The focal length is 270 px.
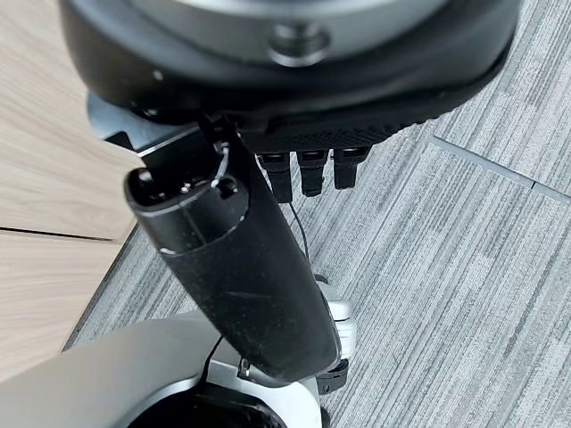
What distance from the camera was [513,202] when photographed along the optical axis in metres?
0.544

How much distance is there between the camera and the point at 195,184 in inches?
2.53

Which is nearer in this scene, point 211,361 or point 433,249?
point 211,361

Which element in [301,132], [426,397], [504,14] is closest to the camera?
[504,14]

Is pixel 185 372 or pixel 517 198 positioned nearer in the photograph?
pixel 185 372

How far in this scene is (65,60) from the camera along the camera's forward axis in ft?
1.141

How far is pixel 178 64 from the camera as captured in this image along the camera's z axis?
46mm

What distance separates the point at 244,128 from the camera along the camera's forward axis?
0.064 metres

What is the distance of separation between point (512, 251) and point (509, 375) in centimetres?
23.7

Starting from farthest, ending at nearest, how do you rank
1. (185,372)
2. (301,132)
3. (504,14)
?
(185,372)
(301,132)
(504,14)

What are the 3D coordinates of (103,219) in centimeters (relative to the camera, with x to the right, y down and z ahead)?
(-36.0, -0.5, 53.6)

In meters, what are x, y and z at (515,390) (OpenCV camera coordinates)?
(0.436, 0.317, 0.500)

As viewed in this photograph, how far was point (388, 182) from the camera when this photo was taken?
1.902ft

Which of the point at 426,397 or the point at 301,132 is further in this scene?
the point at 426,397

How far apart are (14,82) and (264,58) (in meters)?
0.433

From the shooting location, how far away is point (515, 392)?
0.499 meters

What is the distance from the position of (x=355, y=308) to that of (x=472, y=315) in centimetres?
22.3

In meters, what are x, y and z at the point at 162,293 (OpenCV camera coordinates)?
(-0.274, 0.162, 0.609)

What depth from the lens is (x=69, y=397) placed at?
10.7 cm

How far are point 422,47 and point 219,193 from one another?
5.0 centimetres

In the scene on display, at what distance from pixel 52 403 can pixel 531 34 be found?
0.933 metres

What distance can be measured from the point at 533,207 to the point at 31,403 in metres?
0.746

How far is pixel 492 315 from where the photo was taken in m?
0.522
